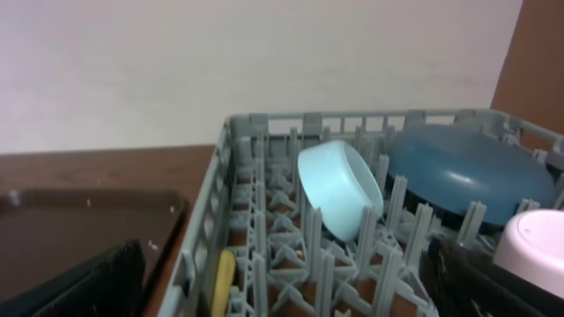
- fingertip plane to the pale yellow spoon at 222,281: 126 millimetres.
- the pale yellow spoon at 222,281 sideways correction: 55 millimetres left.
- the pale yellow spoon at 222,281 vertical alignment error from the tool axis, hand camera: 150 millimetres down.
